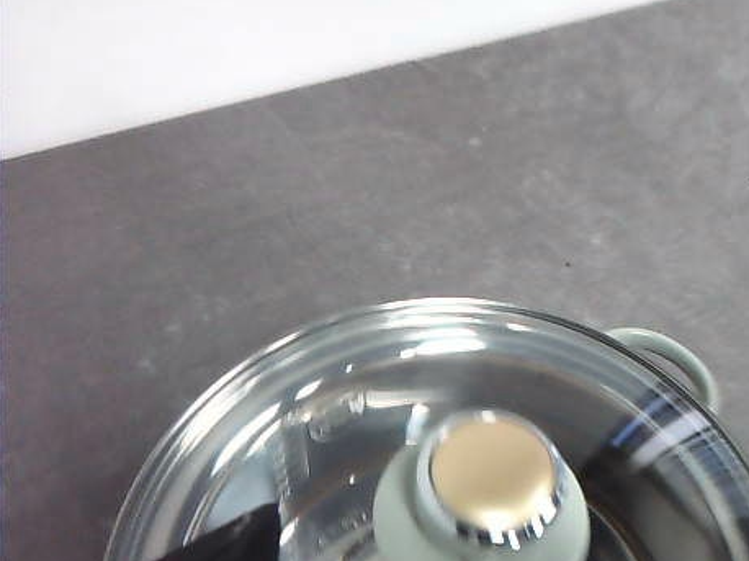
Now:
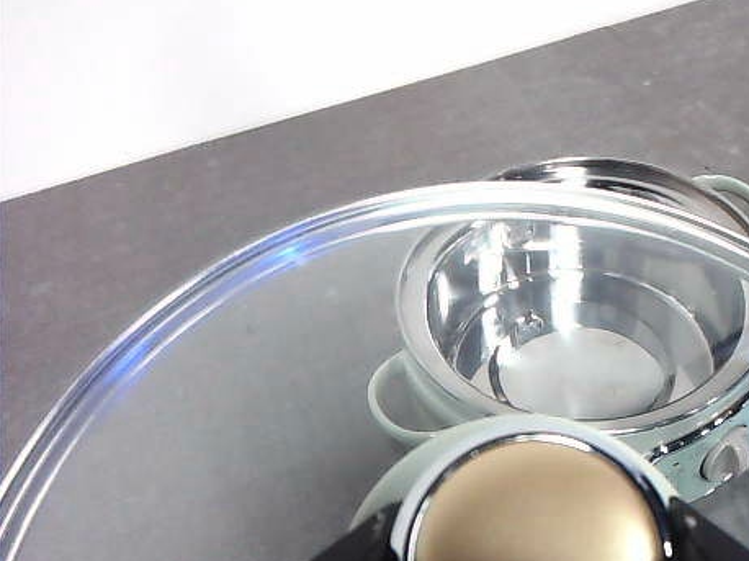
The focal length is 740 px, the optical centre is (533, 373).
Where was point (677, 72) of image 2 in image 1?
[510, 130]
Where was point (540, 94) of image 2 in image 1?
[333, 151]
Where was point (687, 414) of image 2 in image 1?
out of view
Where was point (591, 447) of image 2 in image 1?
moved
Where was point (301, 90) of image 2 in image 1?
out of view
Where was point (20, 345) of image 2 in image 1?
out of view
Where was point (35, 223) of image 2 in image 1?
out of view
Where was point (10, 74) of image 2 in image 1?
out of view
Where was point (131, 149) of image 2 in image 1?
out of view
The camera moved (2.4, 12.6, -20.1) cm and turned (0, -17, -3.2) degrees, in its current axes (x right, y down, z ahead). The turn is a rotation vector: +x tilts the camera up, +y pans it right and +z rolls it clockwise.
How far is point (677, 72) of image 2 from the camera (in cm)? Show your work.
In image 1: (510, 130)
Lens distortion: small
With the camera's turn undone = (510, 130) rotated by (0, 17, 3.2) degrees = (749, 126)
Parallax in x = 749 - 677 = 72 px
Pixels from centre = 749 - 533 = 216 px
Depth = (focal length · move right - pixels from centre · move ahead) / parallax = (740 · 2.4 - 216 · (-20.1)) / 72 = (1776 - (-4341.6)) / 72 = 6117.6 / 72 = 85.0 cm
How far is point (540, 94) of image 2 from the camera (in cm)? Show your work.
In image 1: (333, 151)
Lens distortion: small
With the camera's turn undone = (333, 151) rotated by (0, 17, 3.2) degrees = (569, 154)
Parallax in y = 154 - 94 = 60 px
Pixels from centre = 154 - 373 = -219 px
Depth = (focal length · move down - pixels from centre · move ahead) / parallax = (740 · 12.6 - (-219) · (-20.1)) / 60 = (9324 - 4401.9) / 60 = 4922.1 / 60 = 82.0 cm
